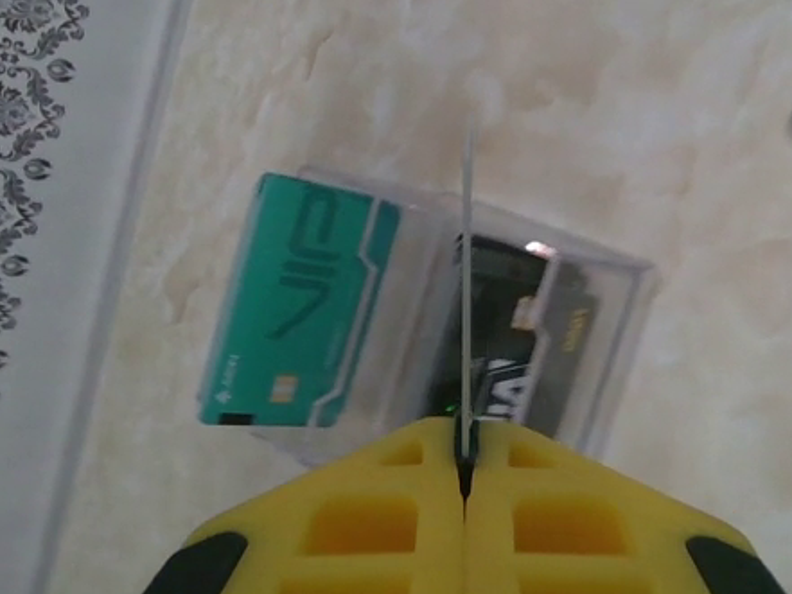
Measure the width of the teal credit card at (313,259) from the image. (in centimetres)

Maybe 5.5 centimetres.

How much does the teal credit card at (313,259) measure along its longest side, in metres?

I'd guess 0.092 metres.

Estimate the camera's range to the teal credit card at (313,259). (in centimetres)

Somewhere near 25.6 centimetres.

